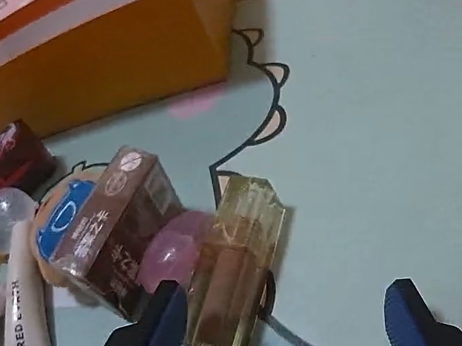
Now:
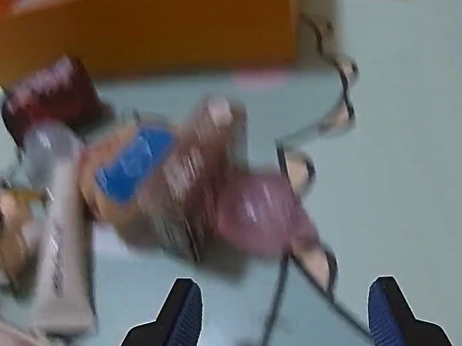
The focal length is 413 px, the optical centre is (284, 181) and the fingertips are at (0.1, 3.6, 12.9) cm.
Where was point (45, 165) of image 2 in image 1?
[5, 230]
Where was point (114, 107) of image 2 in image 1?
[65, 162]
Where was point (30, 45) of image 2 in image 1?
out of view
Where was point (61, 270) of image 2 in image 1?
[22, 325]
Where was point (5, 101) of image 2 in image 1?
out of view
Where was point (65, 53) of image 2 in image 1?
[14, 117]
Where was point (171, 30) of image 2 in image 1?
[100, 75]
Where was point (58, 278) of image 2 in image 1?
[20, 333]
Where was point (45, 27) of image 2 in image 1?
out of view
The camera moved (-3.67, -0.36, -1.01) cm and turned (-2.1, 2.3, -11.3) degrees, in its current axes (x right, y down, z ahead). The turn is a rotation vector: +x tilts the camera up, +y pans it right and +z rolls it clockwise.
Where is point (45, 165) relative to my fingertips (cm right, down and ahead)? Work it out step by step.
Match in image 1: (5, 230)
Lens distortion: too large to triangulate
Estimated depth ≈ 19.4 cm
Right of the camera ≈ -12.7 cm
Down from the camera ≈ -0.8 cm
From the fingertips = (right, down, depth) - fingertips = (-12.7, -0.8, 19.4) - (0.1, 3.6, 12.9) = (-12.8, -4.4, 6.5) cm
Between the fingers? no
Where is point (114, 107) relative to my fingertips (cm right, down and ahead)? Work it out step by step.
Match in image 1: (65, 162)
Lens distortion: too large to triangulate
Estimated depth ≈ 23.9 cm
Right of the camera ≈ -10.6 cm
Down from the camera ≈ -4.6 cm
From the fingertips = (right, down, depth) - fingertips = (-10.6, -4.6, 23.9) - (0.1, 3.6, 12.9) = (-10.7, -8.2, 11.0) cm
Between the fingers? no
